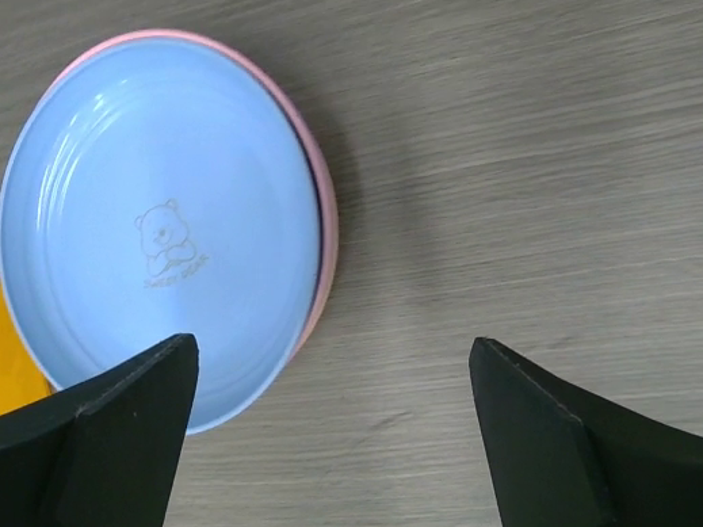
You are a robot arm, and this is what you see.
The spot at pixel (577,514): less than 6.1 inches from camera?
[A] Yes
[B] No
A

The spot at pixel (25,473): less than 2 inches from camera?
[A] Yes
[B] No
B

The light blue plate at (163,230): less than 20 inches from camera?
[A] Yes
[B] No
A

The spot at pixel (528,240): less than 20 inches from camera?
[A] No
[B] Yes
B

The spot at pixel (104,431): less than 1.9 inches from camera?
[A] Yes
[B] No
B

